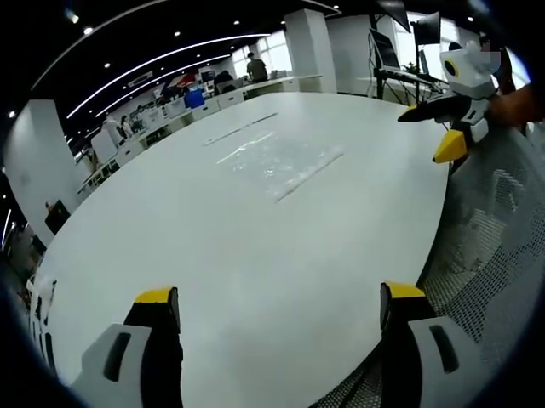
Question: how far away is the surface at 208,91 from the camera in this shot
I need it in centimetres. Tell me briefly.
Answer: Roughly 407.2 centimetres from the viewpoint.

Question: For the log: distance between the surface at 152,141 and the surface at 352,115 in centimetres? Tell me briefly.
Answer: Close to 455.0 centimetres.

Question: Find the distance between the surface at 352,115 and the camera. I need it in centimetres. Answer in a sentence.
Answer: The depth is 48.0 centimetres.

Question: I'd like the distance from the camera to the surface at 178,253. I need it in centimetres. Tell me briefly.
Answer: Roughly 20.9 centimetres.

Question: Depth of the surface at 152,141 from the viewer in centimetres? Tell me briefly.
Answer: Somewhere near 338.9 centimetres.

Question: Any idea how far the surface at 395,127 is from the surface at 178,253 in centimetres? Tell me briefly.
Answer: About 55.3 centimetres, straight-line.

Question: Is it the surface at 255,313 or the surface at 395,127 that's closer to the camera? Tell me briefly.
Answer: The surface at 255,313, I think.

